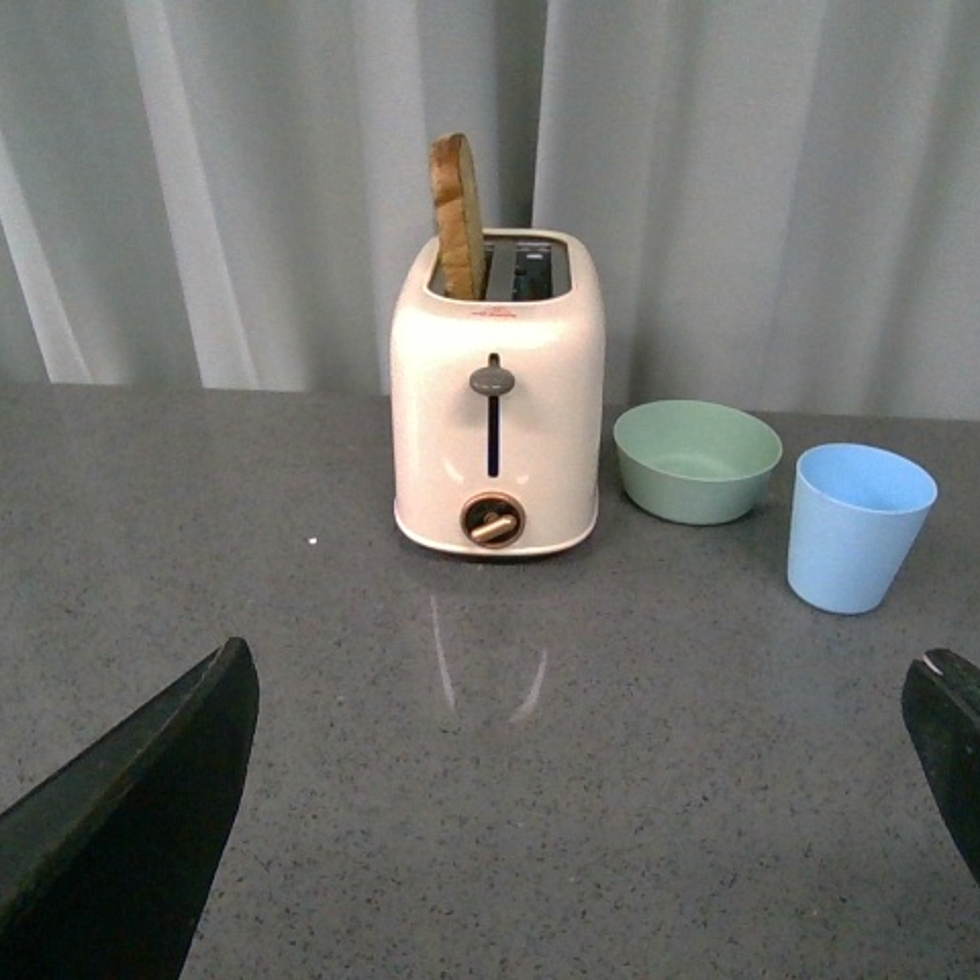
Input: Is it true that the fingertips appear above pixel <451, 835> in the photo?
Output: yes
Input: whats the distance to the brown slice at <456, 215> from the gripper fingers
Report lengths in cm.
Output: 43.5 cm
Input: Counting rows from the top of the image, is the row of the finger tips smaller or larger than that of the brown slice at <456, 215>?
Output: larger
